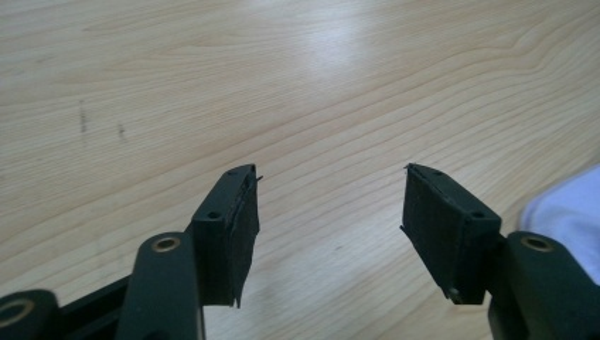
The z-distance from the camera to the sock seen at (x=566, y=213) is 6.2 in.
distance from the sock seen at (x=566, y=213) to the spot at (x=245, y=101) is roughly 7.6 in
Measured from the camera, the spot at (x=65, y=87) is 8.1 in away.
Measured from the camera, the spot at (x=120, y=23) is 9.7 in away.
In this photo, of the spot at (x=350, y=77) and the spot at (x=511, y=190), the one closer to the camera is the spot at (x=511, y=190).
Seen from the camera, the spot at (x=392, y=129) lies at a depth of 7.5 in.
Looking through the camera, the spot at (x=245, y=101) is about 8.0 in away.
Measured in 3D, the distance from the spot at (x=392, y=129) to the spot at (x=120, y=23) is 9.0 in.
